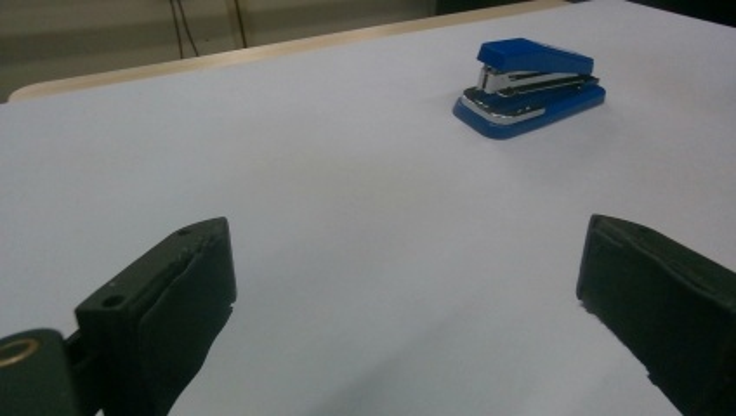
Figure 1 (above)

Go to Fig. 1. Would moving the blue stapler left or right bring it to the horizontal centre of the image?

left

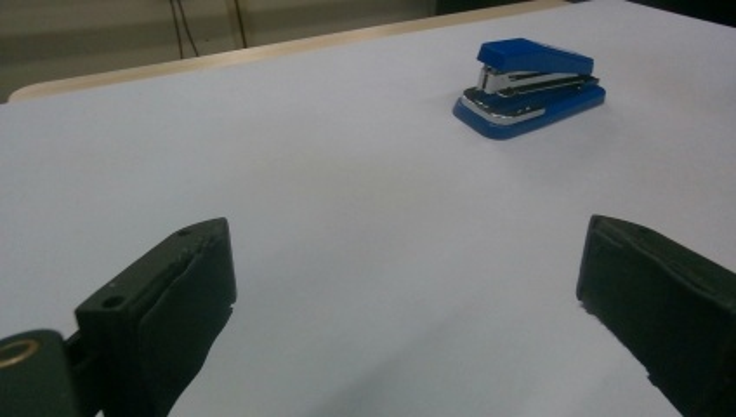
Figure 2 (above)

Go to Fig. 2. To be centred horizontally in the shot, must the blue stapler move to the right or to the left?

left

